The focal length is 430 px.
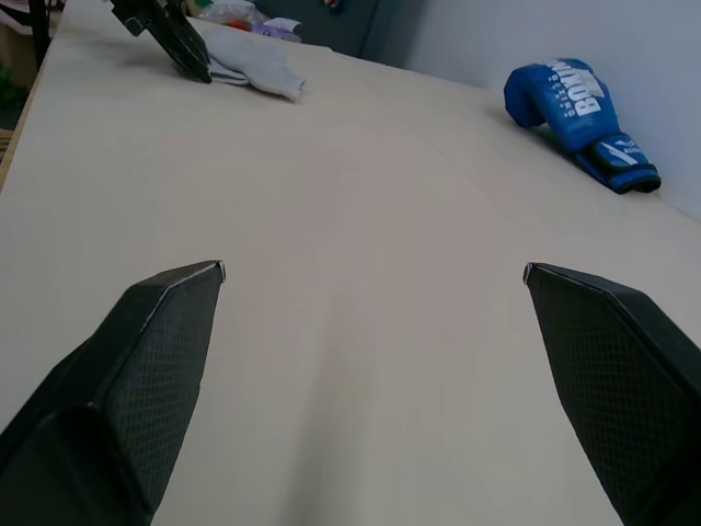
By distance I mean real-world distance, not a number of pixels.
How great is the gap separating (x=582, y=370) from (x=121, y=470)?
77 mm

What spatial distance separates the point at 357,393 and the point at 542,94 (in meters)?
0.623

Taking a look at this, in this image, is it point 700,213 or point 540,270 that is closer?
point 540,270

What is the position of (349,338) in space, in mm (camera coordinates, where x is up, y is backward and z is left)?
(-38, -206, 0)

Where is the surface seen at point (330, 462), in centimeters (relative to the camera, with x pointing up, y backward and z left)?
(-7.3, -15.3, 0.7)

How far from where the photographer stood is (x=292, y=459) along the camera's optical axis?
0.494 ft

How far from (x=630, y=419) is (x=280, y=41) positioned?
752 mm

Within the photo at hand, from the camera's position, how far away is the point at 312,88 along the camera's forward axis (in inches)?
21.05

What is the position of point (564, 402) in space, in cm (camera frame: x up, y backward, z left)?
(-2.8, -8.5, -4.3)

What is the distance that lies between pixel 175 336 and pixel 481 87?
0.989 metres

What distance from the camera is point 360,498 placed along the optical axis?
14.6 cm

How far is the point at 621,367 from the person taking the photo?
6.7 cm

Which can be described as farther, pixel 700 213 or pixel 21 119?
pixel 700 213

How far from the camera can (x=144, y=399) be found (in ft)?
0.206

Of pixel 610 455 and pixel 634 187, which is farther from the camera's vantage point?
pixel 634 187

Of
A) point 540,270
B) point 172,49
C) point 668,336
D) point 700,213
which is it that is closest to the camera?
point 668,336

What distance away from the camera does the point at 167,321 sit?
2.77 inches

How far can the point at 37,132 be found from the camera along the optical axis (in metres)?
0.280

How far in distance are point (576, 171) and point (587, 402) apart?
24.67 inches

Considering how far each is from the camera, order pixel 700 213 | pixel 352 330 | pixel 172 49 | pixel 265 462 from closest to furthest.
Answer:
pixel 265 462 → pixel 352 330 → pixel 172 49 → pixel 700 213

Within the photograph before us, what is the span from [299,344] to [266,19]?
864 mm

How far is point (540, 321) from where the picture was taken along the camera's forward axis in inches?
3.83

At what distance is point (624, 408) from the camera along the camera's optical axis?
0.217ft
